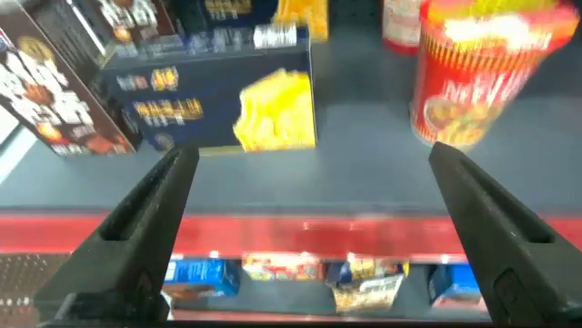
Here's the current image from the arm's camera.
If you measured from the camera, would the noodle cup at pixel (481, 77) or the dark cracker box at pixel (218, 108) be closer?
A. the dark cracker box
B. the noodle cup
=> B.
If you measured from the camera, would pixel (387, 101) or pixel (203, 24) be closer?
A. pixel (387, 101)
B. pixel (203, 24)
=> A.
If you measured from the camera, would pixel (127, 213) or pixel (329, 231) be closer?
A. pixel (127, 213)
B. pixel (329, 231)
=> A.
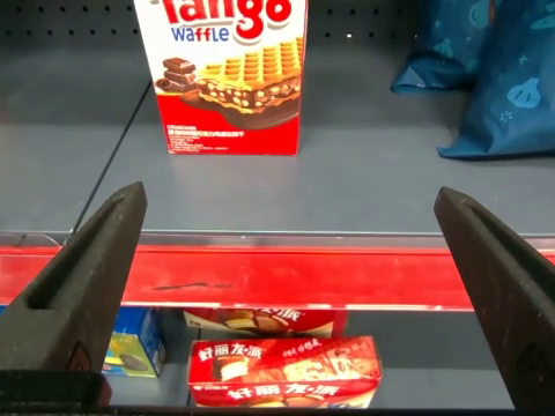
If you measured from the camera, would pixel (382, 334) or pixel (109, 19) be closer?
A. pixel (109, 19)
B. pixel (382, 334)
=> A.
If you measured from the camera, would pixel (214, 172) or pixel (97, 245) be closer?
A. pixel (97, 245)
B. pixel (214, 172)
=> A.
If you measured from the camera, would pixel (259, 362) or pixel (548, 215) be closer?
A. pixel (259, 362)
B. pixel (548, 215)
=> B.
